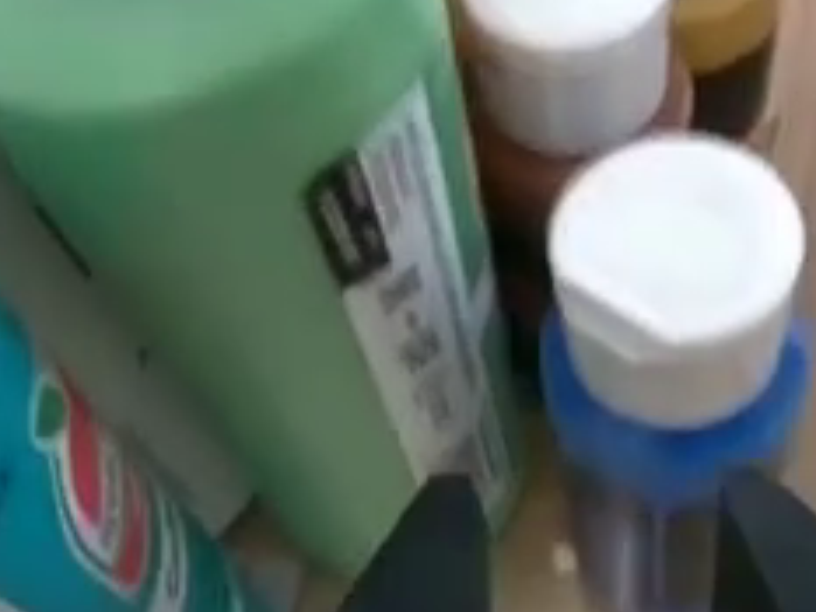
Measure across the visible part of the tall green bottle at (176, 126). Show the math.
Real size ~ 4.6 cm
Opposite edges: (11, 156), (455, 77)
Size in the image = sqrt((455 - 11)**2 + (156 - 77)**2) = 451 px
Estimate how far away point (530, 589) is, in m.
0.208
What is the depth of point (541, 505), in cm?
21.6
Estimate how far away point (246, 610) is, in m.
0.176
